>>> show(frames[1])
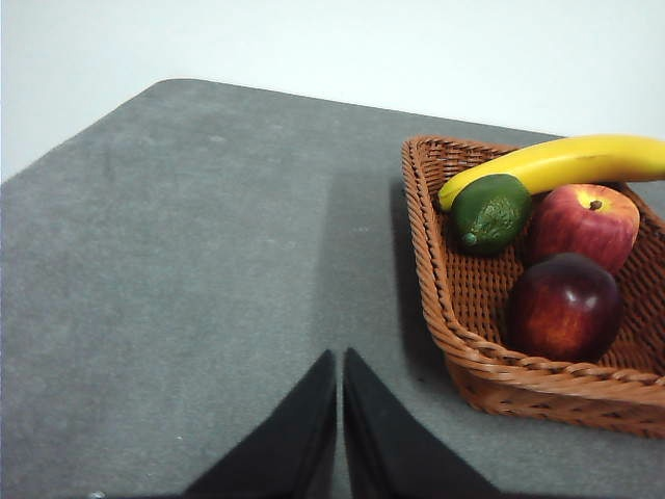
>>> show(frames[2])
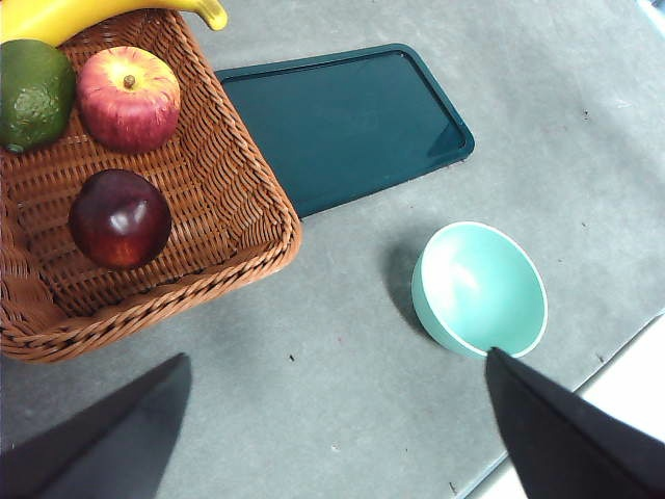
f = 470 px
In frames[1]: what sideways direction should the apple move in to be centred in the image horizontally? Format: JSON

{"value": "left"}

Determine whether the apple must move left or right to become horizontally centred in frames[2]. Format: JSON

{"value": "right"}

